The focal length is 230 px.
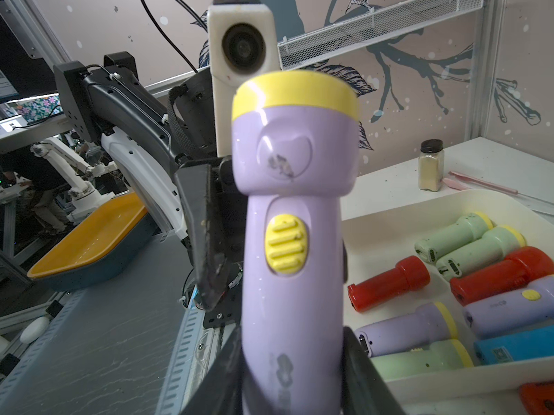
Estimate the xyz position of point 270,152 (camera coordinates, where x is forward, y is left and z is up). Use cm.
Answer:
(6.9, 0.2, 1.5)

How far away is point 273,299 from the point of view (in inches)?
2.83

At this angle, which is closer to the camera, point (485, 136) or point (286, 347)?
point (286, 347)

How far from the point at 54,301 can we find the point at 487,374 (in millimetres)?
881

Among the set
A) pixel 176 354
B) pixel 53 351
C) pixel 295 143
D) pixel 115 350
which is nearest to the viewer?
pixel 295 143

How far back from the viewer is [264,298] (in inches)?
2.89

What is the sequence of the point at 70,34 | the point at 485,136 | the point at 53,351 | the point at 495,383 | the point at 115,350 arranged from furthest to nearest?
the point at 485,136, the point at 70,34, the point at 53,351, the point at 115,350, the point at 495,383

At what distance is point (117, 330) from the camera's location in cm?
50.5

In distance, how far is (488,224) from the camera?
362mm

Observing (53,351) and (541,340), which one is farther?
(53,351)

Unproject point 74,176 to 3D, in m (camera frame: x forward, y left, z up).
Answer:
(1.055, 0.855, 0.122)

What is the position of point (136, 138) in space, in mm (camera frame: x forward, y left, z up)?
(317, 182, 84)

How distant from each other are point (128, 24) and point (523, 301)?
2.812ft

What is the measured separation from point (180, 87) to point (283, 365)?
0.221 m

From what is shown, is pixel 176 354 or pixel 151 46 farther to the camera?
pixel 151 46

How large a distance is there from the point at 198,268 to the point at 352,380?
6.4 cm

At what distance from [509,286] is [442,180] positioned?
0.283 m

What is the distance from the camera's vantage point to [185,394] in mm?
354

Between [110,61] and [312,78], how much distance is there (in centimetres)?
37.0

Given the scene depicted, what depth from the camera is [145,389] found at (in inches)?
15.04

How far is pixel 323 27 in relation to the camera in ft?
1.743

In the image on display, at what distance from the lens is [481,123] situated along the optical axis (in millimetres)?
662

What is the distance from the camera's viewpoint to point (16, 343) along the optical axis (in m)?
0.577
